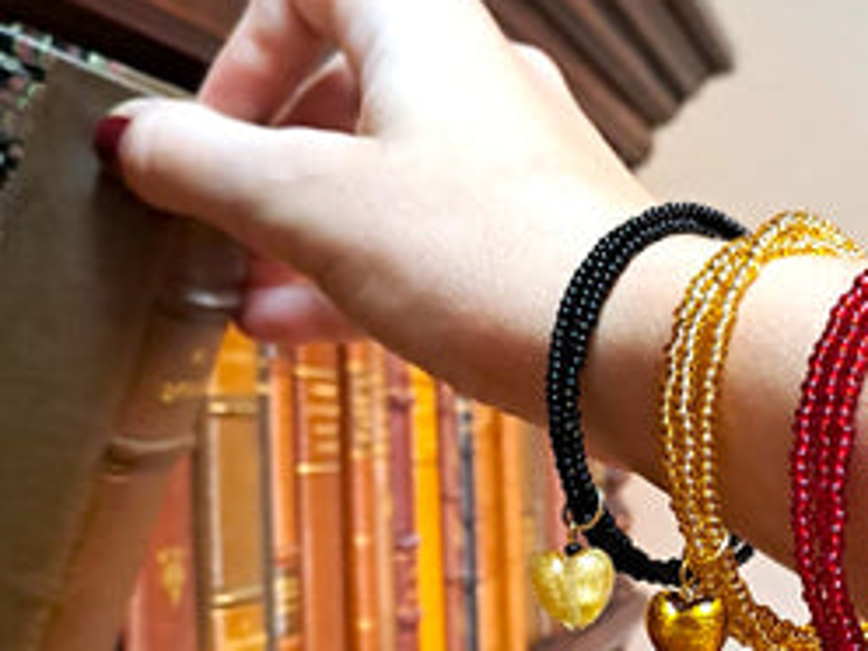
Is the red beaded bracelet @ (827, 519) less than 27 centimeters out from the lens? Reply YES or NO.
NO
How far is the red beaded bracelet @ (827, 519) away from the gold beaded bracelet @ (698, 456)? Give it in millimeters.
30 millimeters
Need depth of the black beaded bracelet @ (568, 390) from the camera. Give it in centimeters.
36.8 centimeters
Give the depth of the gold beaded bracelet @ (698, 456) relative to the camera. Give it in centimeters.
36.1 centimeters
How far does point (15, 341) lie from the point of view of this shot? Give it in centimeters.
38.3 centimeters
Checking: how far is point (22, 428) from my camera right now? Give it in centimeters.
38.7 centimeters
